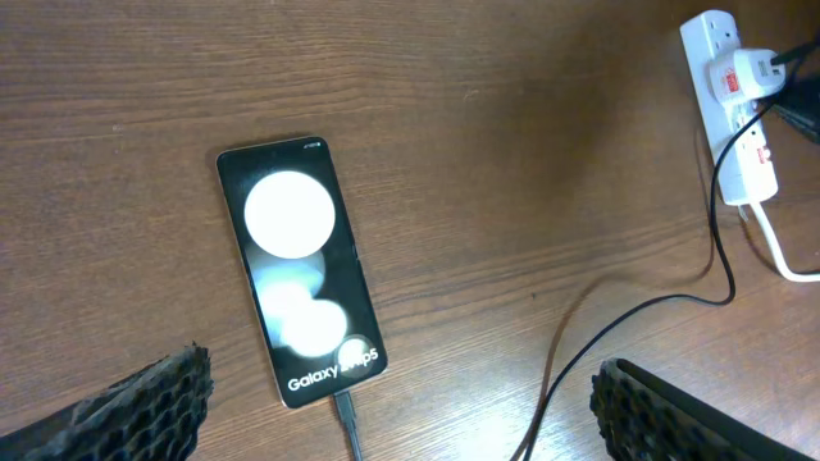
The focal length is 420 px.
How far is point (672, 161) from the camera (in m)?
0.42
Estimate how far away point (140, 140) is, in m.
0.25
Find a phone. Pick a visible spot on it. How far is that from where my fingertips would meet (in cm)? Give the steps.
Where the fingertips would meet: pixel (406, 378), depth: about 9.5 cm
Phone: pixel (277, 177), depth: about 26.9 cm
Forward = object depth - fingertip depth = 26.9 - 9.5 = 17.4 cm
Right of the fingertips: about -8.5 cm
Down from the fingertips: about -6.9 cm
Total distance = sqrt(forward^2 + right^2 + down^2) = sqrt(17.4^2 + (-8.5)^2 + (-6.9)^2) = 20.6 cm
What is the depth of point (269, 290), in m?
0.26
